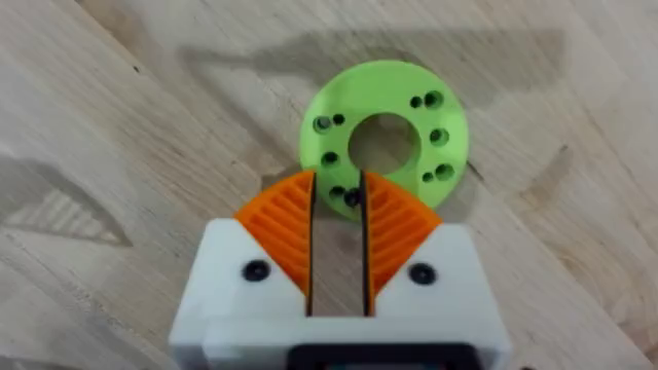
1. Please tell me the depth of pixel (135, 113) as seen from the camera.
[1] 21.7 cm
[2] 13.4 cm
1
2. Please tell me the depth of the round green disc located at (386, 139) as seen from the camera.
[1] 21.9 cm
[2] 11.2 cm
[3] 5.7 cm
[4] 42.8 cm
1
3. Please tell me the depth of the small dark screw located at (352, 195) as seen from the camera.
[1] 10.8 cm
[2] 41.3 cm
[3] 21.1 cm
3
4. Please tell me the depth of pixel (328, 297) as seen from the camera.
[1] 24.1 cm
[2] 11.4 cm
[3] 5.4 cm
1
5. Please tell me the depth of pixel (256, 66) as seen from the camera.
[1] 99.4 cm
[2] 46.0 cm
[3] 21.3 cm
3
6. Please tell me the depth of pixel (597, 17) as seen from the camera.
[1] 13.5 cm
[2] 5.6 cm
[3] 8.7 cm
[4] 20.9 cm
4
